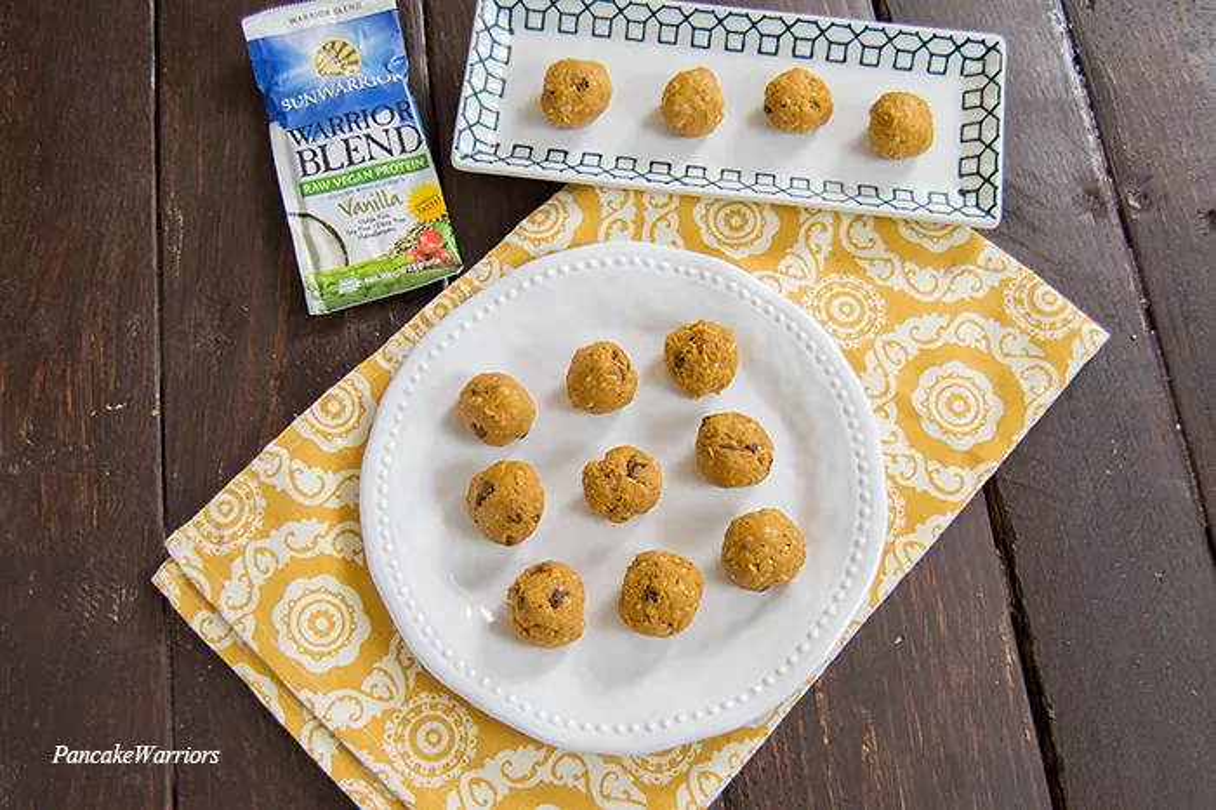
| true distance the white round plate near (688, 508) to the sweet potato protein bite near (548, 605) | 8.9 centimetres |
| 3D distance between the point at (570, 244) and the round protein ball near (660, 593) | 19.2 centimetres |
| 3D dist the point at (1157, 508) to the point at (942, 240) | 17.3 centimetres |
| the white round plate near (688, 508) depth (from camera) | 70.2 centimetres |
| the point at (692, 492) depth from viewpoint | 70.3 centimetres |
